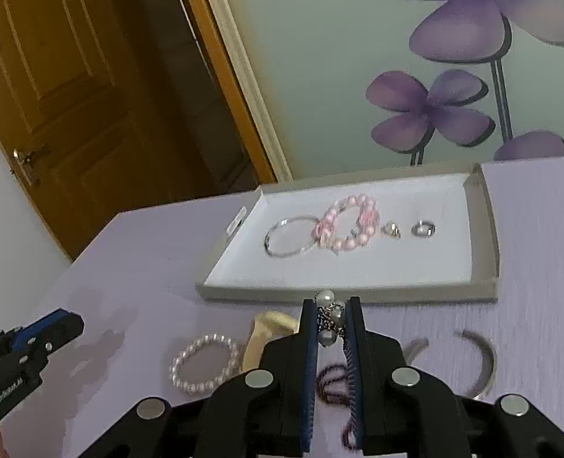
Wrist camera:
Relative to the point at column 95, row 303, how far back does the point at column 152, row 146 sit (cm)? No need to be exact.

About 129 centimetres

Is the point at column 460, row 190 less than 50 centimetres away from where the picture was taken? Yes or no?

Yes

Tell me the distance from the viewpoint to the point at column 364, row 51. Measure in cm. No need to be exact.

About 65 centimetres

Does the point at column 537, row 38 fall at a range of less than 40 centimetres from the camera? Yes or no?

No

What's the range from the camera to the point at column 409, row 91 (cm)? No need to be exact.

About 68 centimetres

